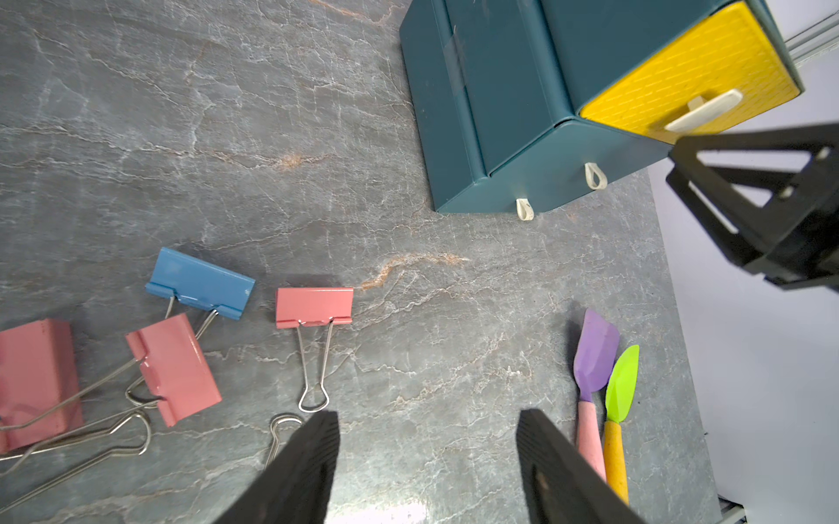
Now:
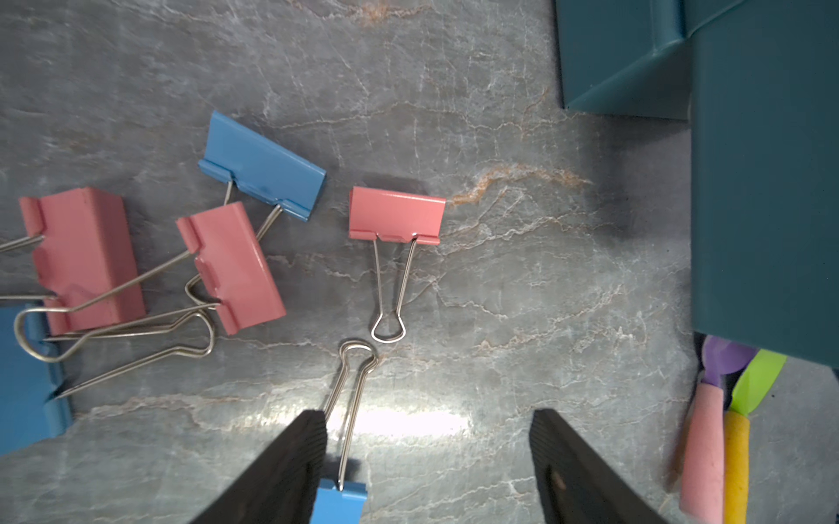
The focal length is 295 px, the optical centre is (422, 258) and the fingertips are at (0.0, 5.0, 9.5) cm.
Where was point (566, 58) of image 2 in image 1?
[434, 179]
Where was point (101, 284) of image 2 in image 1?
[50, 399]
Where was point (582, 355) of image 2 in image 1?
[482, 395]
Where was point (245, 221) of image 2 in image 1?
[188, 327]
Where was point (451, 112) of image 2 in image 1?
[355, 222]
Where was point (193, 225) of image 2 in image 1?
[141, 337]
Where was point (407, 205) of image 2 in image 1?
[323, 296]
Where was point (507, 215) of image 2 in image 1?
[406, 292]
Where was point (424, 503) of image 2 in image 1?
out of view
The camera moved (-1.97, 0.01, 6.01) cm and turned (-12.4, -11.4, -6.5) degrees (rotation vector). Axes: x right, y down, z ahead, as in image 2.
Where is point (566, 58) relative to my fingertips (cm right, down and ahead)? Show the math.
Match in image 1: (434, 179)
Lens distortion: small
With the camera's turn undone = (434, 179) rotated by (12.4, 11.4, 6.5) degrees = (512, 107)
Shift in x = 512 - 566 = -54 px
Pixels from centre = 512 - 422 = 90 px
Depth = (focal length * move right - pixels from centre * move ahead) / shift = (295 * (-1.97) - 90 * 6.01) / (-54) = (-581.15 - 540.9) / (-54) = -1122.05 / (-54) = 20.8 cm
Right of the camera ≈ 10.2 cm
Down from the camera ≈ -13.3 cm
Offset = (right, down, depth) - fingertips = (10.2, -13.3, 20.8) - (0.0, 5.0, 9.5) = (10.2, -18.3, 11.3) cm
Between the fingers? no
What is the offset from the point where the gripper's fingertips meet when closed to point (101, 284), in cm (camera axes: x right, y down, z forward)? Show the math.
Match in image 1: (50, 399)
Lens distortion: small
With the camera's turn undone = (50, 399) rotated by (12.4, 11.4, 6.5) degrees = (180, 280)
Shift in x = 180 - 101 = 79 px
Pixels from centre = 180 - 422 = -242 px
Depth = (focal length * move right - pixels from centre * move ahead) / shift = (295 * (-1.97) - (-242) * 6.01) / 79 = (-581.15 - (-1454.42)) / 79 = 873.27 / 79 = 11.1 cm
Right of the camera = (x - centre x) * depth / focal length = (101 - 422) * 11.1 / 295 = -12.1 cm
Down from the camera = (y - centre y) * depth / focal length = (284 - 258) * 11.1 / 295 = 1.0 cm
Offset = (right, down, depth) - fingertips = (-12.1, 1.0, 11.1) - (0.0, 5.0, 9.5) = (-12.1, -4.0, 1.6) cm
Between the fingers? no
